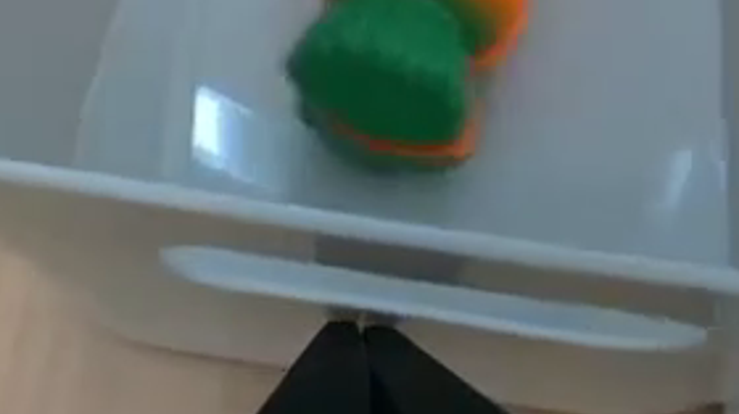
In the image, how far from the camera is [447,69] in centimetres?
13.8

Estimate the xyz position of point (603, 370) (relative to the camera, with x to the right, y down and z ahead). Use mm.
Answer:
(31, 22, 118)

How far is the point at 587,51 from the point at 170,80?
8.4cm

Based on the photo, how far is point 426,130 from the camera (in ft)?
0.486

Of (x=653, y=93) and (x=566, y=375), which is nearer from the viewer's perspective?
(x=566, y=375)

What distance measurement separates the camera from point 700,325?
0.315ft

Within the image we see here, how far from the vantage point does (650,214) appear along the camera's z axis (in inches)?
6.52

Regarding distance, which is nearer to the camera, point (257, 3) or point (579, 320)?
point (579, 320)

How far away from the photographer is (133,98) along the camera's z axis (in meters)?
0.165

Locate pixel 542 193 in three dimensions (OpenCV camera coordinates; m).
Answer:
(0.032, -0.002, 0.164)

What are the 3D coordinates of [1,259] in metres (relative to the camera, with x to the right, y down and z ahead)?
(-0.068, 0.010, 0.151)

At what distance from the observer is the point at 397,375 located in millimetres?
88

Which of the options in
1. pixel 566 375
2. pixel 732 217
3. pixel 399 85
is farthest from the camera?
pixel 732 217

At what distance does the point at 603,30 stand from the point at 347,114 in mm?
63

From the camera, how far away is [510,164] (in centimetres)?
16.5

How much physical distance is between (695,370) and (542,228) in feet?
0.159

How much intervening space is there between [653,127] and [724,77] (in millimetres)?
22

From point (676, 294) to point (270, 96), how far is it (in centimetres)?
10.1

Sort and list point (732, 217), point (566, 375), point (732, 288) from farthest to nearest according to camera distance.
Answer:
point (732, 217) → point (566, 375) → point (732, 288)

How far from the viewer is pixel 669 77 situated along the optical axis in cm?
17.8

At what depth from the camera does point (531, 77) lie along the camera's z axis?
0.173 metres

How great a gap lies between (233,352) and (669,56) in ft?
0.351

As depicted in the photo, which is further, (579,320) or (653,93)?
(653,93)
